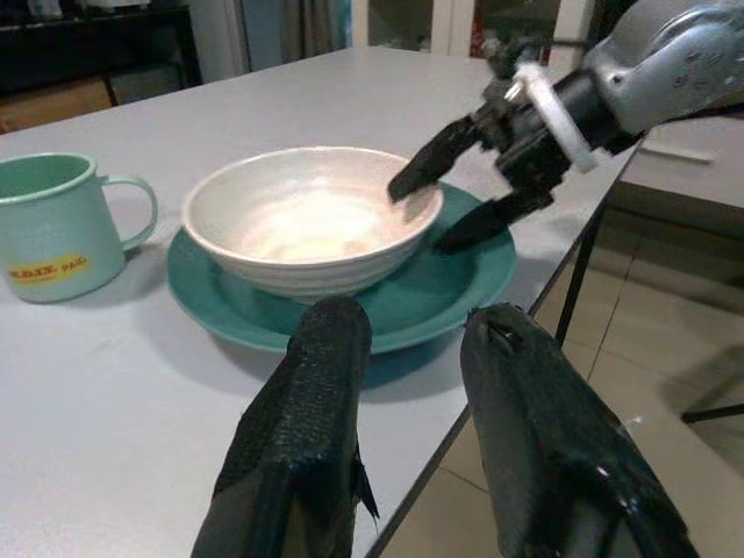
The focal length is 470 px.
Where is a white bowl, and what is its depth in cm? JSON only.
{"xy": [303, 221], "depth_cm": 35.0}
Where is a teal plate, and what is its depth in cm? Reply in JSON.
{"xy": [427, 299], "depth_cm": 30.5}
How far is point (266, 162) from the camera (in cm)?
34.2
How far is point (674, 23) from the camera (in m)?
0.223
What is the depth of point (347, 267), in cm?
26.0
